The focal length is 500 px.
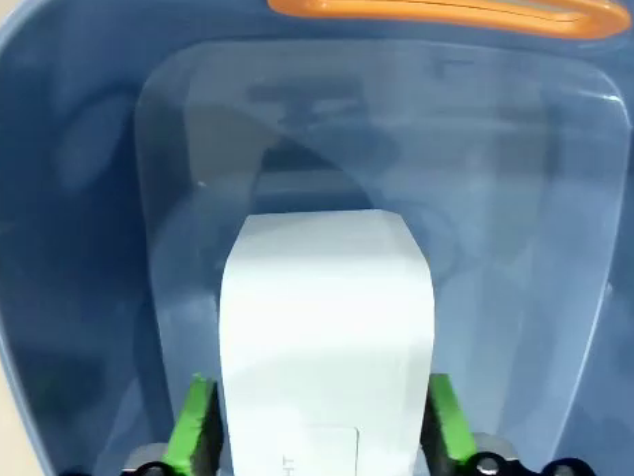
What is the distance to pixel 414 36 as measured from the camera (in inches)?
5.97

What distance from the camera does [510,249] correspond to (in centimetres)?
18.2

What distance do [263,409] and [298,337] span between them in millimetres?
21

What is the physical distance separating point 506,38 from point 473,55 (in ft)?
0.04

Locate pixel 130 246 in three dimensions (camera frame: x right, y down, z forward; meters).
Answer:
(-0.064, 0.003, 0.162)

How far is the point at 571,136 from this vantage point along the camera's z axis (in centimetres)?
16.7

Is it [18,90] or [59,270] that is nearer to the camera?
[18,90]

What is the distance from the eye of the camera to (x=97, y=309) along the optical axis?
135 mm

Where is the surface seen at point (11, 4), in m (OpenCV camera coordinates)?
(-0.114, -0.091, 0.148)

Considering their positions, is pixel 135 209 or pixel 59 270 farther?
pixel 135 209

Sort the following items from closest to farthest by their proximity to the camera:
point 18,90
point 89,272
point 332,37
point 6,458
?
point 18,90 → point 89,272 → point 332,37 → point 6,458

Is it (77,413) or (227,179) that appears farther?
(227,179)

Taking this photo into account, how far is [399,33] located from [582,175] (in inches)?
3.48

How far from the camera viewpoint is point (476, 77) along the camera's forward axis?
0.16 metres

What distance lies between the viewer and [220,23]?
129mm

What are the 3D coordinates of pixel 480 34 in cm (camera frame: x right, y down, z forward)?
(5.3, -6.6, 14.5)

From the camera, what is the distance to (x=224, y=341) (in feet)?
0.34

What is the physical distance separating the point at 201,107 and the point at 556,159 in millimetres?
129

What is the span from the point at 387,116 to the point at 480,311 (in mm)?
86

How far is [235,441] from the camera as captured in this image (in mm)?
112

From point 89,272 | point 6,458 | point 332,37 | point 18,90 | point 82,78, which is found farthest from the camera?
point 6,458

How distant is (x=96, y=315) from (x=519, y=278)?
0.15 metres

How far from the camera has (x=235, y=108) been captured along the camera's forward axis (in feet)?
0.53
